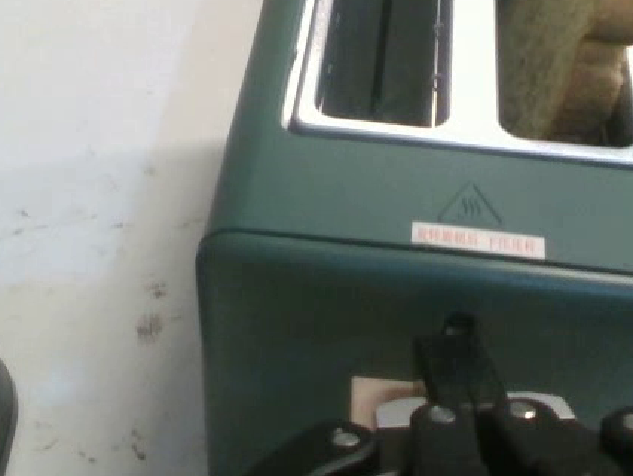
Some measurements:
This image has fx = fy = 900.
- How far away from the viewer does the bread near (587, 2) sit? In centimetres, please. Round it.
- 24 cm.
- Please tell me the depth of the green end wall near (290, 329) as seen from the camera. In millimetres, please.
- 219 mm.
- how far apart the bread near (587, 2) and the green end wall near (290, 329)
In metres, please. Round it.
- 0.12 m.
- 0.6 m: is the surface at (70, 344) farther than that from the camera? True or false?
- False.
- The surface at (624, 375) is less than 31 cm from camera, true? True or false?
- True.
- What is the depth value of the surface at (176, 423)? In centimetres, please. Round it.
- 34 cm.
